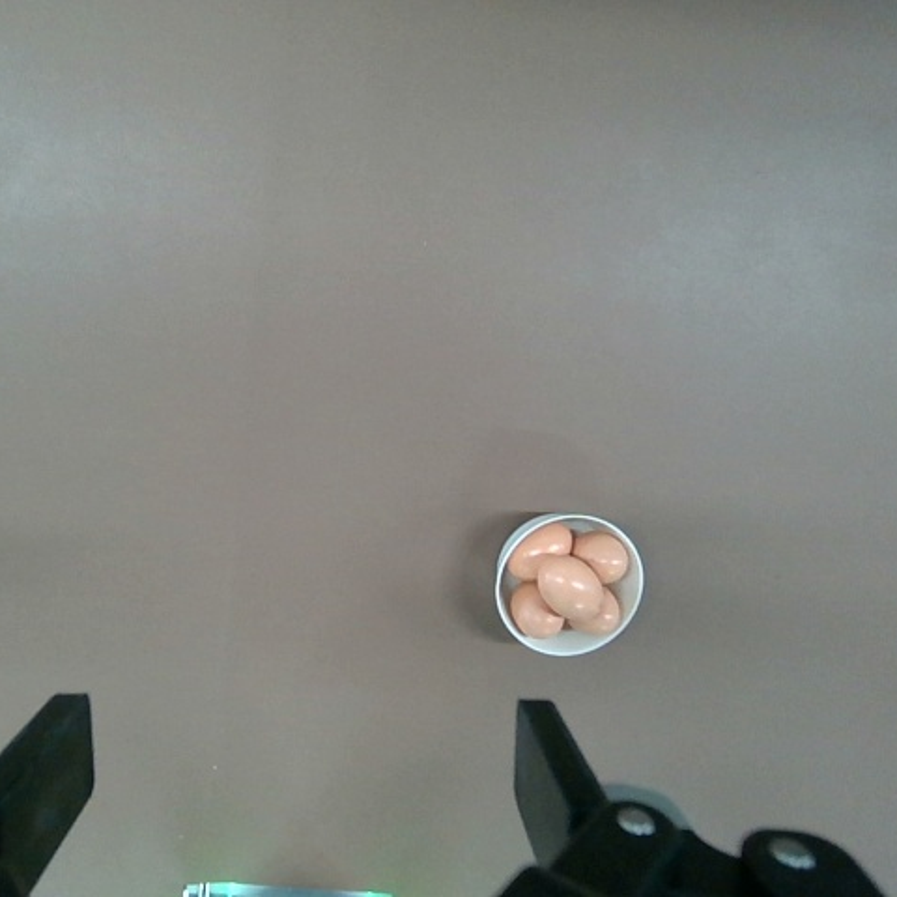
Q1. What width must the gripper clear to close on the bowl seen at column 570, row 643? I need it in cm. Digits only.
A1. 11.7

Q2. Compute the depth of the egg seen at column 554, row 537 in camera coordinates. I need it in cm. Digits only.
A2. 57.8

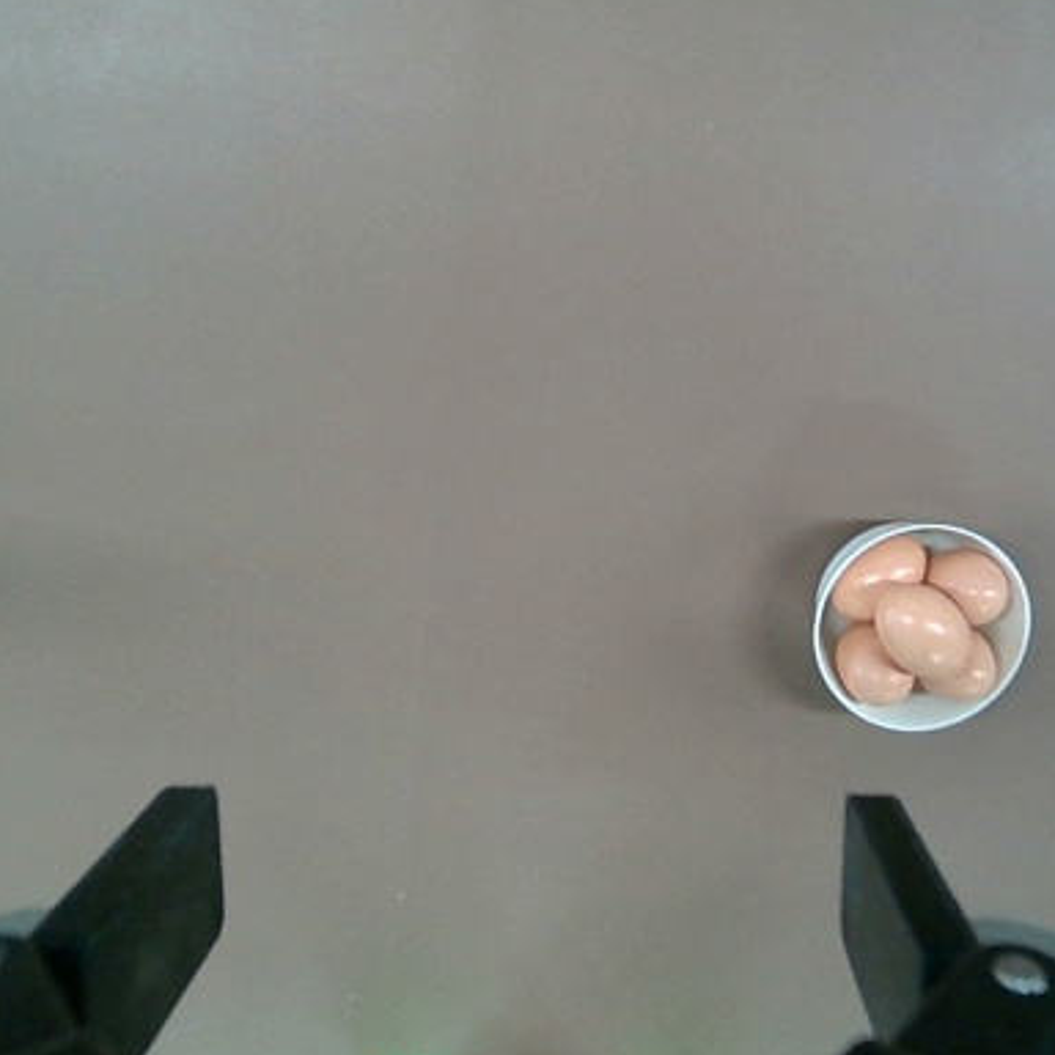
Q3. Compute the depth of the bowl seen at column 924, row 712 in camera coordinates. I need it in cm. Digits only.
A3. 58.5

